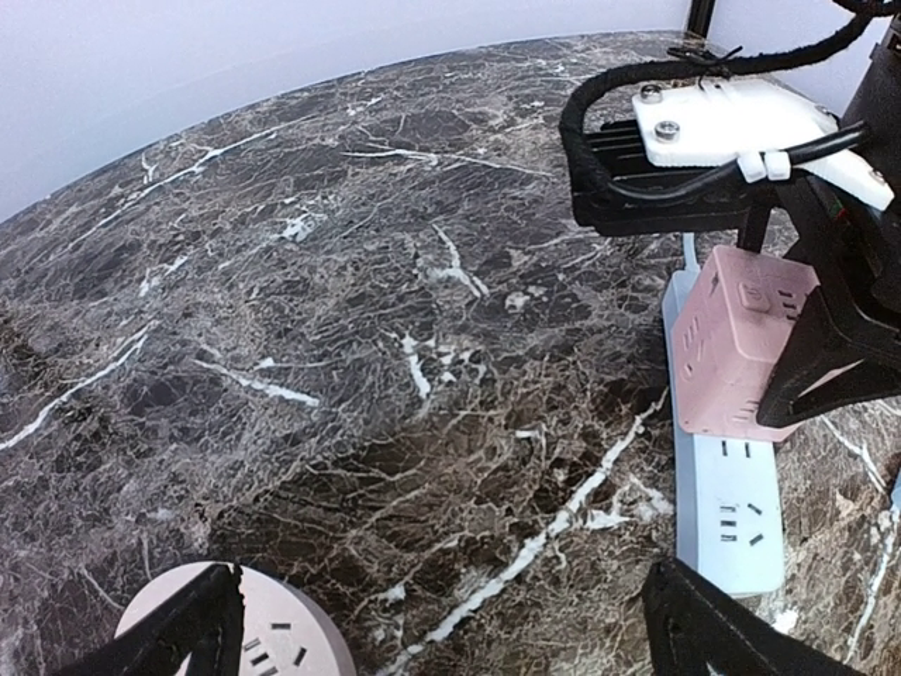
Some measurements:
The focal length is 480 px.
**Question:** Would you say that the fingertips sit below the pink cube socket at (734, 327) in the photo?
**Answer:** Yes.

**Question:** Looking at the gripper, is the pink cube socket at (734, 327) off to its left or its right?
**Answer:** Right.

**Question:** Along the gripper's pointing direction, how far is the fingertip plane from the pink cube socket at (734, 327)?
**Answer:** About 3.1 in.

